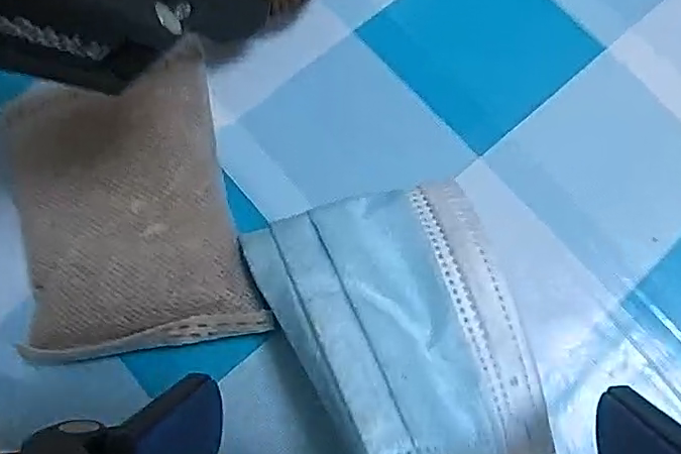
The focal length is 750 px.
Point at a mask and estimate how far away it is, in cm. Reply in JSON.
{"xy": [406, 335], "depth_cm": 16.6}
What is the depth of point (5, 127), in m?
0.204
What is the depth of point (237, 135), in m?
0.210
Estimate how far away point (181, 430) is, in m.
0.112
